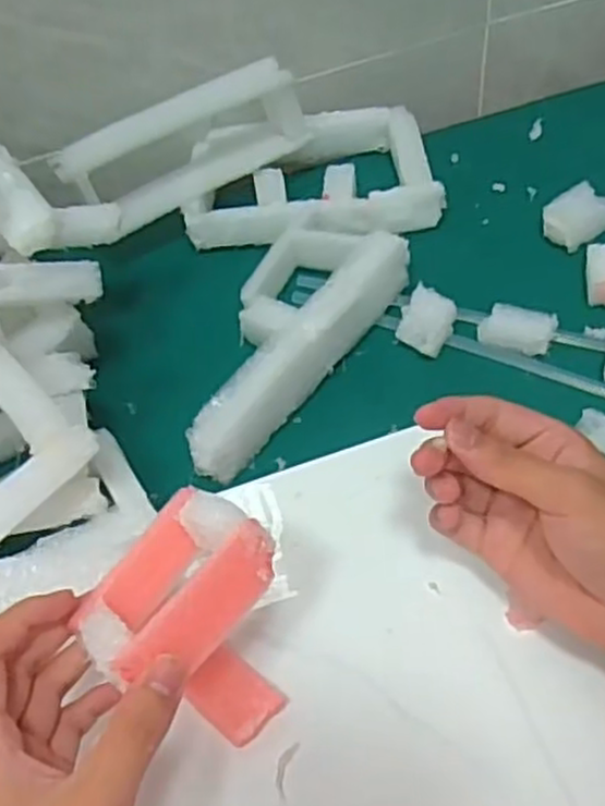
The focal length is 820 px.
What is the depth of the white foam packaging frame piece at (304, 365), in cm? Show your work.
Edge pixels: (404, 237), (195, 471)
Real size ~ 19.8 cm
Size in pixels = sqrt((404 - 195)**2 + (471 - 237)**2) = 314 px
Distance from the camera = focal length * real size / size in pixels = 820 * 19.8 / 314 = 51.7 cm
